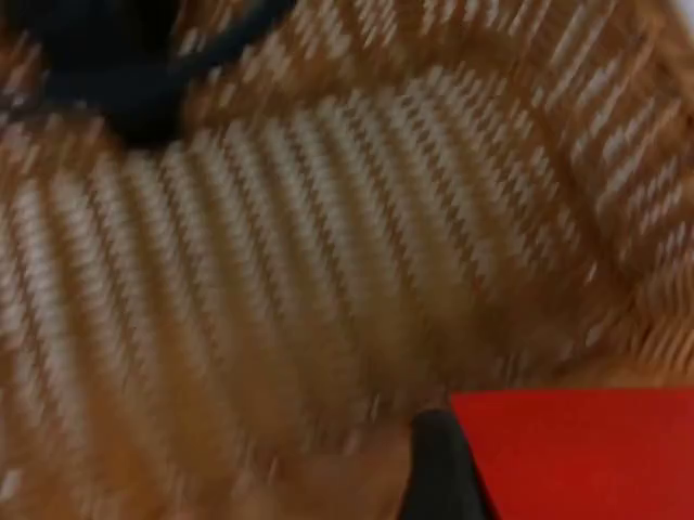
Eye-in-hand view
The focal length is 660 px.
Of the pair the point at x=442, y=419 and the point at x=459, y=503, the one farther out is the point at x=442, y=419.
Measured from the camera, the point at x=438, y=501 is eight centimetres away.
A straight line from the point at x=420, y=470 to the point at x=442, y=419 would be two centimetres long.
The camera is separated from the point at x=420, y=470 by nine centimetres.
